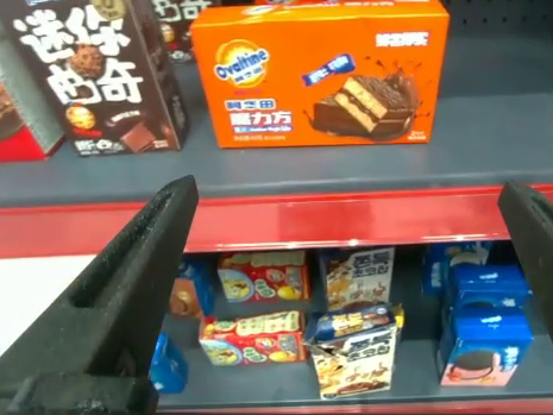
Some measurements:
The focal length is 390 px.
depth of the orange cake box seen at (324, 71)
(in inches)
Maybe 11.0in.

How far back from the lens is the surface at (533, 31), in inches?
Approximately 18.4in.

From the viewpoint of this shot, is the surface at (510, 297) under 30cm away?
Nope.

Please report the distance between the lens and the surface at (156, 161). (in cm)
33.5cm.

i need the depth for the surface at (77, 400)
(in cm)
About 6.4cm.

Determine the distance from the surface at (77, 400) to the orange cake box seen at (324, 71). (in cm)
Roughly 25.8cm.

